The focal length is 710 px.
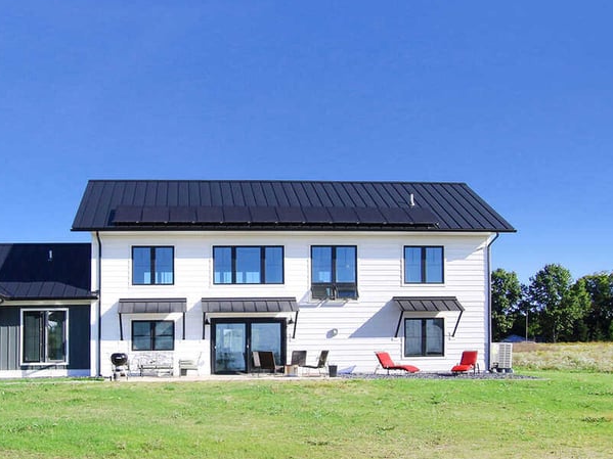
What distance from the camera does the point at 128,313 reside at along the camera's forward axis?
24351mm

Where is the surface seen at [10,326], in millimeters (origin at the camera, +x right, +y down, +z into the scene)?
(-10569, 3465, 24092)

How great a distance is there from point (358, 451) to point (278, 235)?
17.3 meters

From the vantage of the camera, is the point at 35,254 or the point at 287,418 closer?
the point at 287,418

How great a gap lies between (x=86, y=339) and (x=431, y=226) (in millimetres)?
13535

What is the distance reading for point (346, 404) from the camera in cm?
1534

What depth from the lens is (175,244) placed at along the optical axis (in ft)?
84.5

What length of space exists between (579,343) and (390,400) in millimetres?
50777

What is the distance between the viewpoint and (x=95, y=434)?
10.2 m

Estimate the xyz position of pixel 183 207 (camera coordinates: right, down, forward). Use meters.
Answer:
(-4.81, -0.86, 27.27)

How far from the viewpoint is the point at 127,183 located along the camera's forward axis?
29.2 meters

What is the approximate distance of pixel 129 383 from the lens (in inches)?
814

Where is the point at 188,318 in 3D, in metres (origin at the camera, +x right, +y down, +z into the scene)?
(-4.34, 3.28, 25.49)

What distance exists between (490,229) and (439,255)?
2.11 metres

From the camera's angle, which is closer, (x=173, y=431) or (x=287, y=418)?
(x=173, y=431)

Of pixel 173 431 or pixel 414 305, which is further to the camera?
pixel 414 305

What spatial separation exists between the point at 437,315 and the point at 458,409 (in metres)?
13.0

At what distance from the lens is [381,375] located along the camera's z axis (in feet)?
81.5

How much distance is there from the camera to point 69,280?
25.7 metres

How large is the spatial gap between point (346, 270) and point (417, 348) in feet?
13.2

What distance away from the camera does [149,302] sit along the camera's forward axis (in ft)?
81.9

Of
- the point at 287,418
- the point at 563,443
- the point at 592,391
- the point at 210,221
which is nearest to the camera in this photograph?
the point at 563,443

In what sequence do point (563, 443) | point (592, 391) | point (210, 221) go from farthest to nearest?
point (210, 221) > point (592, 391) > point (563, 443)
